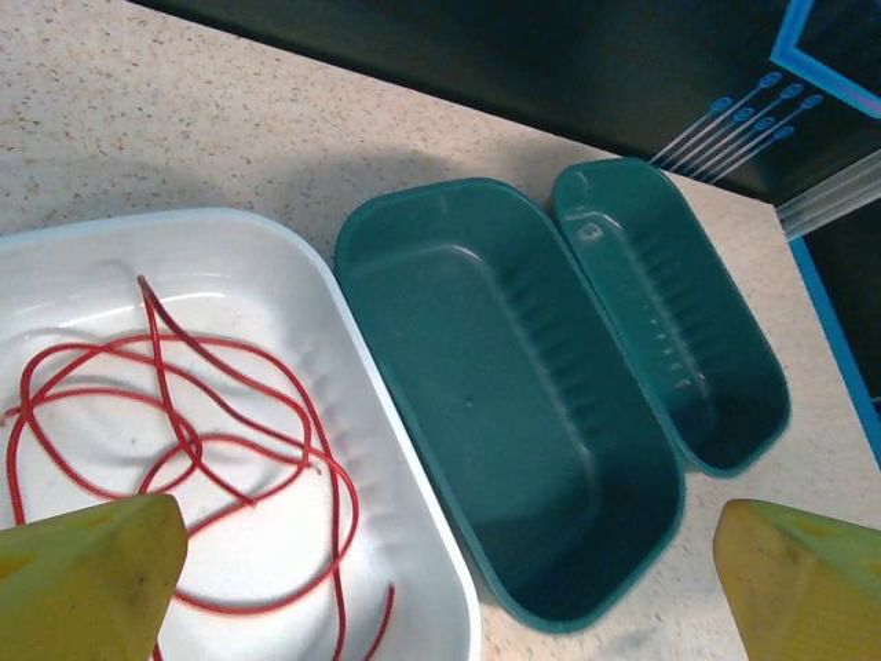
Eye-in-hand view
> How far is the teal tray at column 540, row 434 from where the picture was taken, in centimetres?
36.4 centimetres.
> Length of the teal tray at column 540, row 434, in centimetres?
24.3 centimetres.
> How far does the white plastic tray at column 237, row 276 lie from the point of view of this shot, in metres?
0.279 metres.
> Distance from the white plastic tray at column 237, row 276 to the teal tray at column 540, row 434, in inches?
8.5 inches.
